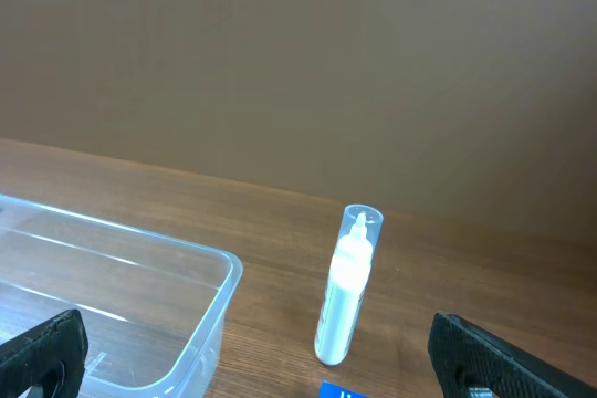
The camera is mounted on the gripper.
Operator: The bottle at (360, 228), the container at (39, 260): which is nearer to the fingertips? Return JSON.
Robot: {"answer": "bottle"}
